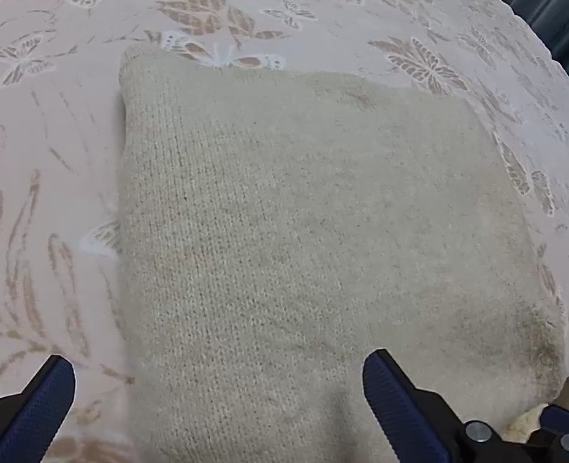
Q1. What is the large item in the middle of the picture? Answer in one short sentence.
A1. It is a piece of soft beige knit fabric, likely a folded garment.

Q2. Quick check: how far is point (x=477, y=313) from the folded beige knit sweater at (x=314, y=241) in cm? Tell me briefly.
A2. Point (x=477, y=313) and the folded beige knit sweater at (x=314, y=241) are 9.8 cm apart.

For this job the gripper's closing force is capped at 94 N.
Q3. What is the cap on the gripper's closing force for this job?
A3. 94 N

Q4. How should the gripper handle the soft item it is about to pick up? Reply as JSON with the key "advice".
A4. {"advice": "Pinch an edge gently and lift slowly so the cloth isn't stretched or snagged and the sheet below isn't caught."}

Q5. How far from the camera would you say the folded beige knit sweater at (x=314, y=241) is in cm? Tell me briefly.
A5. The folded beige knit sweater at (x=314, y=241) sits 16.2 cm from the camera.

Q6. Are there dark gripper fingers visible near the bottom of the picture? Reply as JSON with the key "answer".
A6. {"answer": "yes"}

